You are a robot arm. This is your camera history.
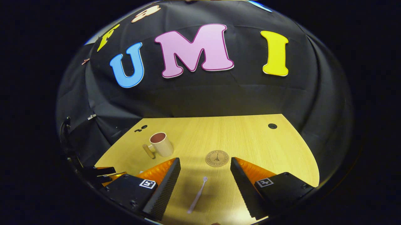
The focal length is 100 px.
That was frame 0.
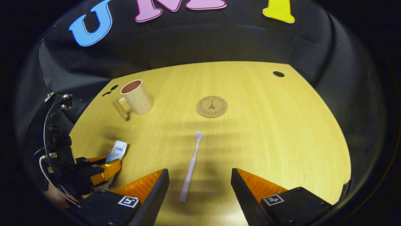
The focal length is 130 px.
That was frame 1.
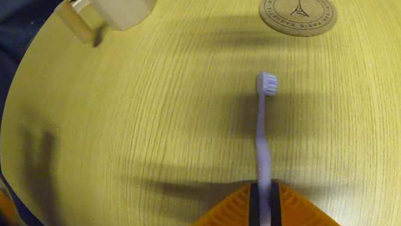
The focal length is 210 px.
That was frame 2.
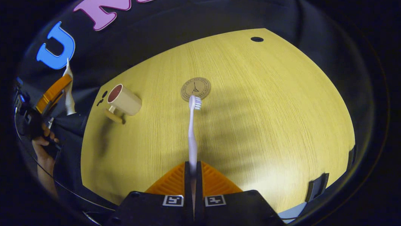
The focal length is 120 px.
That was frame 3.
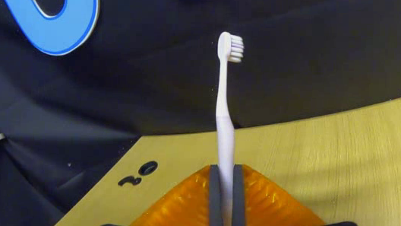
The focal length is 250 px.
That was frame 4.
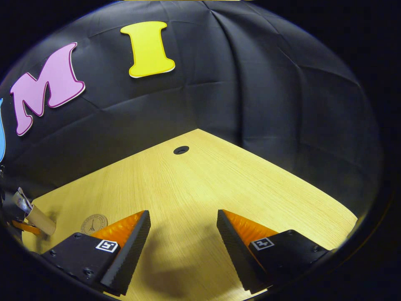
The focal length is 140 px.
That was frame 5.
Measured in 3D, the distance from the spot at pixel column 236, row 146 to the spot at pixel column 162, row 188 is 25 centimetres.
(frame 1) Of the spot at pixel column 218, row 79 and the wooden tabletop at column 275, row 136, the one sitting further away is the spot at pixel column 218, row 79.
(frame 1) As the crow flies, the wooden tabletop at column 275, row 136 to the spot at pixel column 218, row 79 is 31 centimetres.
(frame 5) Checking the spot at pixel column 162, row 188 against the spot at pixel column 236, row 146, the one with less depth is the spot at pixel column 162, row 188.
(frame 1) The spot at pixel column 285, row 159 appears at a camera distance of 21 centimetres.
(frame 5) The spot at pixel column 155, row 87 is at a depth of 41 centimetres.
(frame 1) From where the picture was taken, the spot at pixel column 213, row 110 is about 34 centimetres away.
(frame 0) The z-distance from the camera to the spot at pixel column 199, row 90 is 52 centimetres.
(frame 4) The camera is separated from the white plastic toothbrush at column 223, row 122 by 15 centimetres.
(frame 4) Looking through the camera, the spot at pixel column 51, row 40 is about 39 centimetres away.
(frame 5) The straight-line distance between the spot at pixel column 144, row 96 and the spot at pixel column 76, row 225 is 50 centimetres.
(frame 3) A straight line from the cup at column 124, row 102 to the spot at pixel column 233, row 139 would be 31 centimetres long.
